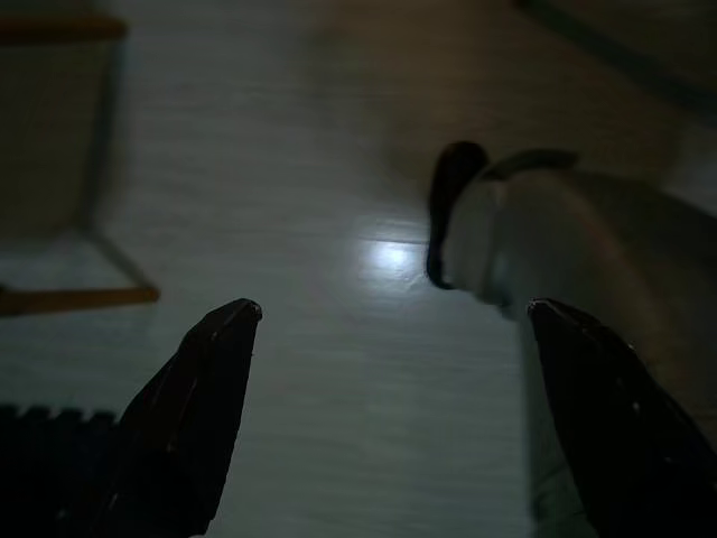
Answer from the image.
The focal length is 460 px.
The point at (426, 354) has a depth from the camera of 24.9 inches.
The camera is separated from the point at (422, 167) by 23.0 inches.
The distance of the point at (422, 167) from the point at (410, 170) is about 0.7 inches.
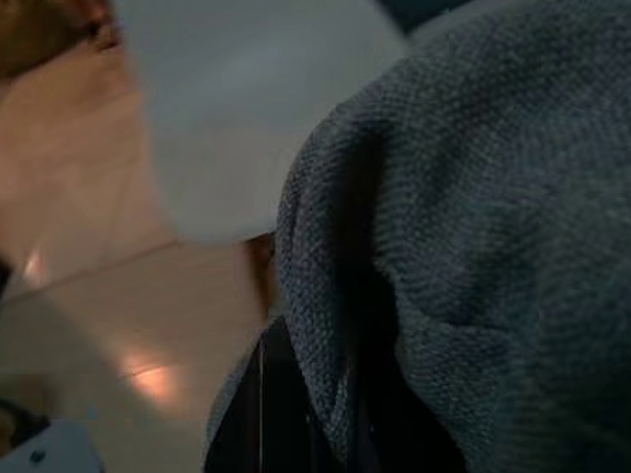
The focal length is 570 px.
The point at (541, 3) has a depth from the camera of 2.6 inches.
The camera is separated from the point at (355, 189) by 2.7 inches.
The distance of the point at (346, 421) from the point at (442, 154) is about 1.4 inches.
